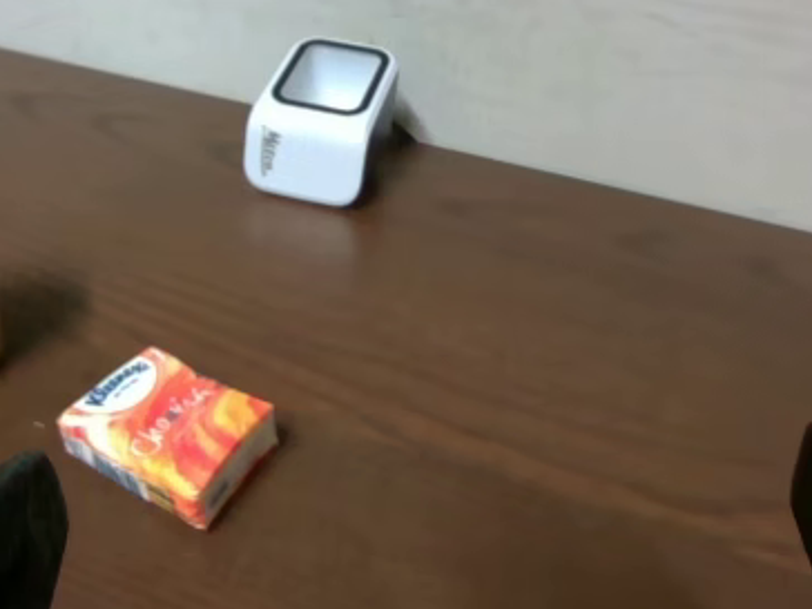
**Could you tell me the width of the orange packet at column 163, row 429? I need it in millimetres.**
It measures about 51 millimetres.

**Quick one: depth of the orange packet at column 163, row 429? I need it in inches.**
Around 11.1 inches.

